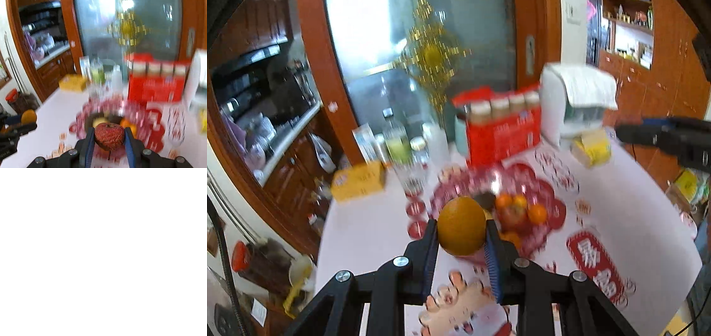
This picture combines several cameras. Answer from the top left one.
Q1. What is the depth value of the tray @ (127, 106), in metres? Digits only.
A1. 0.471

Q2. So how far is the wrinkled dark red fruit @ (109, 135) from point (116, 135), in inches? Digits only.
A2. 0.3

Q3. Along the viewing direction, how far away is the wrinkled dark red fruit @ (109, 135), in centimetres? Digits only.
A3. 10.0

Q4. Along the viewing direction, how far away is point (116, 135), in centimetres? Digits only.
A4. 10.0

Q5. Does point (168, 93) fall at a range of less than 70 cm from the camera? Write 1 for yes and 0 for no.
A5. 1

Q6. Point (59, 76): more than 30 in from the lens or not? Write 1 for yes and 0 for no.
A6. 1

